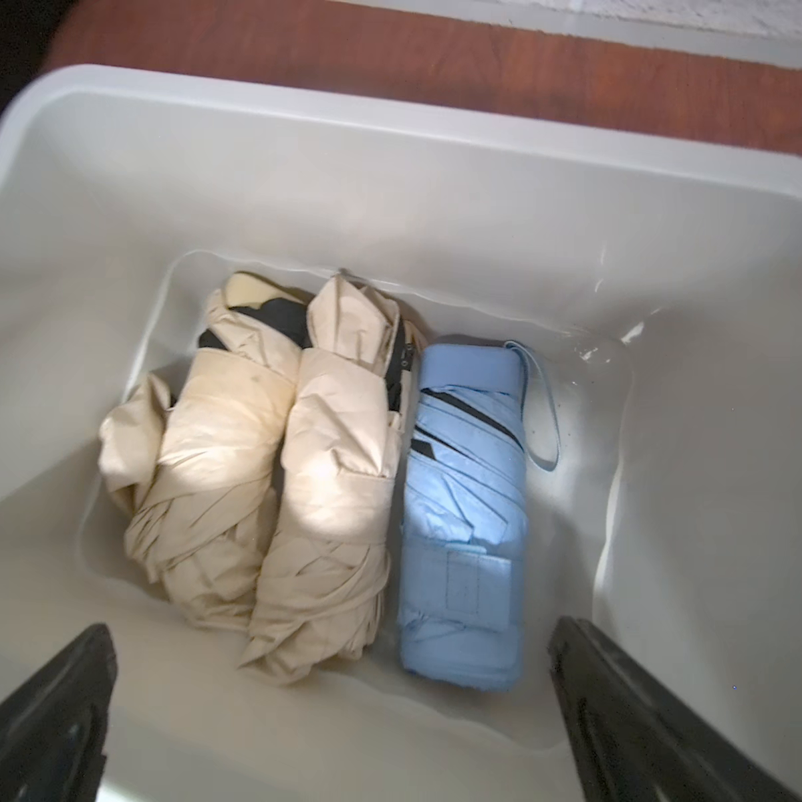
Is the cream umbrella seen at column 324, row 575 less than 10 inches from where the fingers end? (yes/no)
yes

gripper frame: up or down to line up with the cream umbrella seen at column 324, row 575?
down

